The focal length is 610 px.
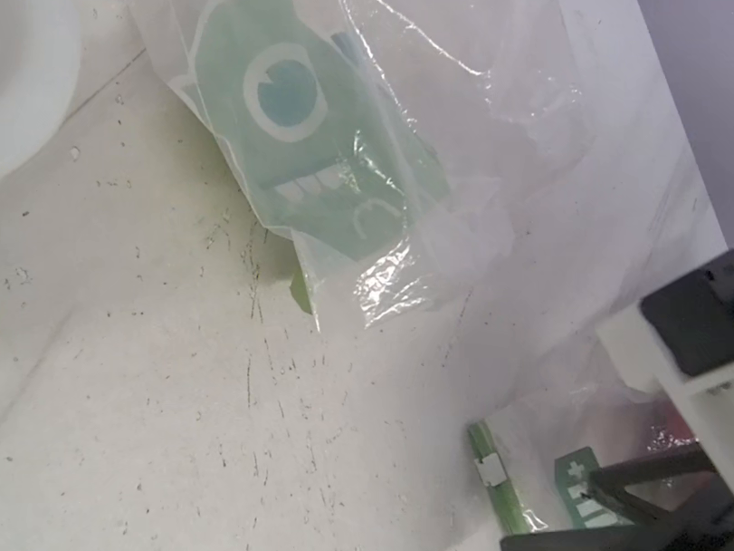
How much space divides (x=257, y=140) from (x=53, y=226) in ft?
0.28

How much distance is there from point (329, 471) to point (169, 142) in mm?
159

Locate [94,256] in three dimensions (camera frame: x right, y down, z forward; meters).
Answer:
(-0.110, -0.007, 0.230)

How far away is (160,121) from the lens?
26.6 cm

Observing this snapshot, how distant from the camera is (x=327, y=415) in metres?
0.29

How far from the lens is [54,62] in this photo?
0.13 m

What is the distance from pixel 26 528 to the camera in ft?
0.62

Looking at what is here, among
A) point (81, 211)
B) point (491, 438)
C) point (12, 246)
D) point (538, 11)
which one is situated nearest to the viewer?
point (12, 246)

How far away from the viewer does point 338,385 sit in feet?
0.97

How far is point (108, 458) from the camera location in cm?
21.5

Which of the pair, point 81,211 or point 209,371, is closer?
point 81,211

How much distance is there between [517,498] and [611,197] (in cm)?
24.1

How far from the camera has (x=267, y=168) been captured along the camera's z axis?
0.24 metres

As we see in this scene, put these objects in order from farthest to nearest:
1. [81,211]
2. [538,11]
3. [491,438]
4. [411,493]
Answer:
[538,11] → [491,438] → [411,493] → [81,211]

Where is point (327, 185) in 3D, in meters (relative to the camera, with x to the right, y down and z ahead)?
(-0.017, -0.033, 0.244)

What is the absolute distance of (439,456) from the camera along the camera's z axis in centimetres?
32.9

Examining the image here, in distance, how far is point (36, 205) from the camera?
0.22m

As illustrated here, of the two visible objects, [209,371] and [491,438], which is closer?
[209,371]

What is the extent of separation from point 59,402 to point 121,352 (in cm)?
3.1

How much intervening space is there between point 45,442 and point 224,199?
0.13 meters

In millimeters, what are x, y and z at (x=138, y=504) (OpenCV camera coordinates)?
(-88, 83, 219)

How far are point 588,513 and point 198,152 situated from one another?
11.32 inches
